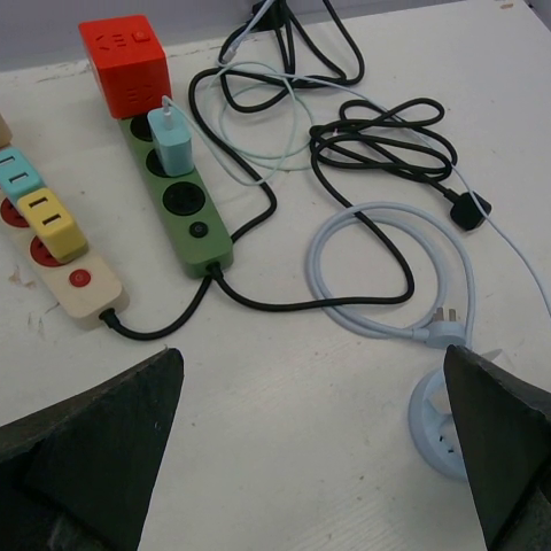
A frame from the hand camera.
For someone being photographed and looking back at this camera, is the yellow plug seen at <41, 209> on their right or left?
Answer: right
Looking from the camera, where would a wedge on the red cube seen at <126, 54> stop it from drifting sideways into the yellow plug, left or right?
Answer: left
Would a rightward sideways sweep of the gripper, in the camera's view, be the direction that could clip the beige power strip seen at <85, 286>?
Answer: no
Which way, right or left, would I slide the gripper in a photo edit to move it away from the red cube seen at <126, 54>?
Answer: right
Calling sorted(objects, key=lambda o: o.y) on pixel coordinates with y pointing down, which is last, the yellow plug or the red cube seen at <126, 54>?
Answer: the yellow plug
